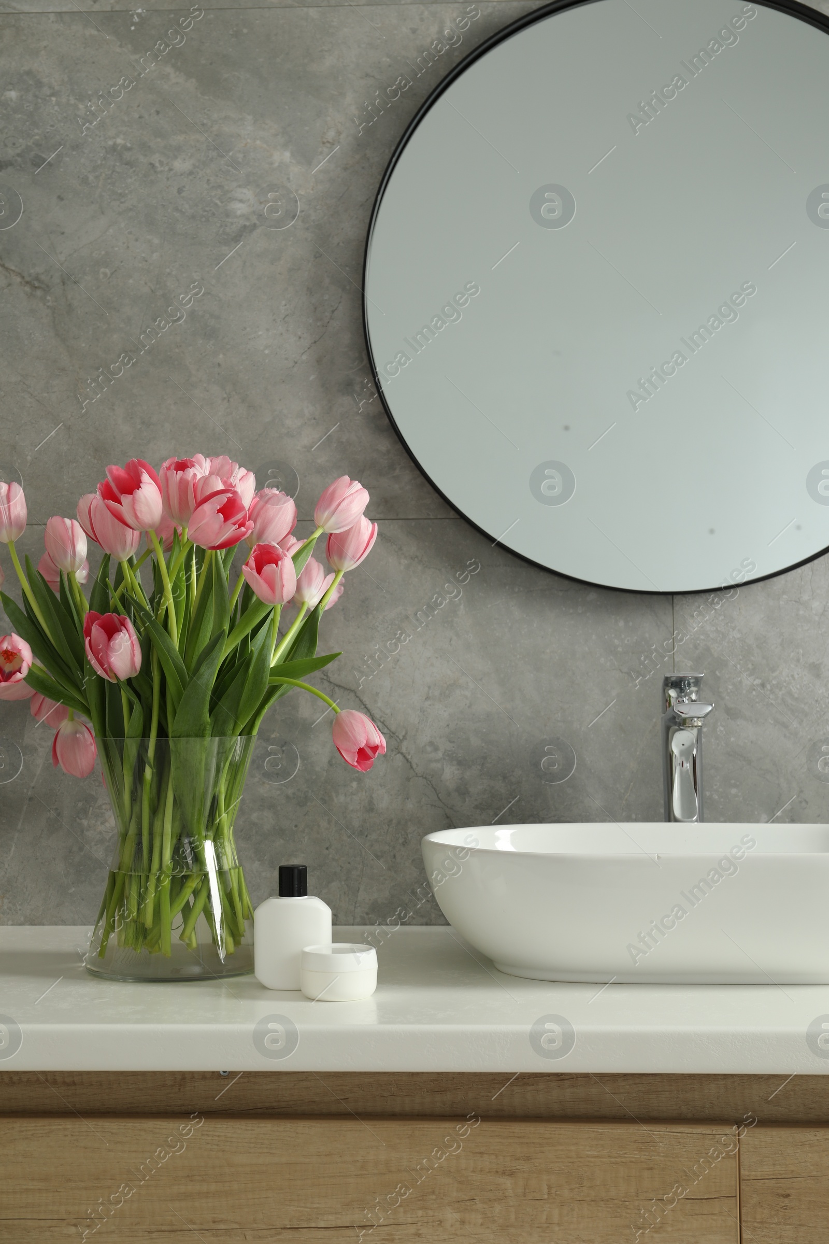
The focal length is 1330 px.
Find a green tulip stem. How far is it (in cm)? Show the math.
Pixel: (167, 598)
Opposite edges: (152, 532), (163, 942)
Span in pixels = √((163 − 152)² + (942 − 532)²) = 410 px
Real span ≈ 35.8 cm
Distance = focal length × real span ÷ span in pixels = 1330 × 35.8 ÷ 410 = 116.1 cm
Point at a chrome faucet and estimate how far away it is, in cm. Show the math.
Pixel: (683, 747)
Opposite edges: (683, 675), (684, 822)
Span in pixels = √((684 − 683)² + (822 − 675)²) = 147 px
Real span ≈ 14.7 cm
Distance = focal length × real span ÷ span in pixels = 1330 × 14.7 ÷ 147 = 133.0 cm
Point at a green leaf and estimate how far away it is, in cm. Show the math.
Pixel: (56, 620)
Opposite edges: (26, 556), (80, 672)
Span in pixels = √((80 − 26)² + (672 − 556)²) = 128 px
Real span ≈ 11.5 cm
Distance = focal length × real span ÷ span in pixels = 1330 × 11.5 ÷ 128 = 119.5 cm
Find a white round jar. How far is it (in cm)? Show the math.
Pixel: (338, 972)
Opposite edges: (300, 974), (375, 969)
Span in pixels = √((375 − 300)² + (974 − 969)²) = 75 px
Real span ≈ 6.1 cm
Distance = focal length × real span ÷ span in pixels = 1330 × 6.1 ÷ 75 = 108.2 cm
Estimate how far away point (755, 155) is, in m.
1.404
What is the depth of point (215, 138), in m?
1.433
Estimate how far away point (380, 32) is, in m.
1.426
